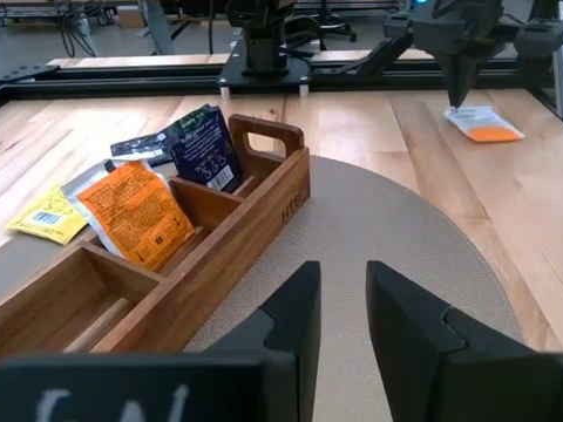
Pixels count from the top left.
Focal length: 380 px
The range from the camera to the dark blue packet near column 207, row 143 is 30.1 centimetres.
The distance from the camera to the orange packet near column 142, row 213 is 25.8 centimetres.
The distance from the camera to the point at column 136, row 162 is 25.6 centimetres.
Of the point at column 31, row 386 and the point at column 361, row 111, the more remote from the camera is the point at column 361, row 111.
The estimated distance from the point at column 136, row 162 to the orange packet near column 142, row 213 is 3.4 centimetres.
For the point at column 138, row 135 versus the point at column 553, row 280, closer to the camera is the point at column 553, row 280.
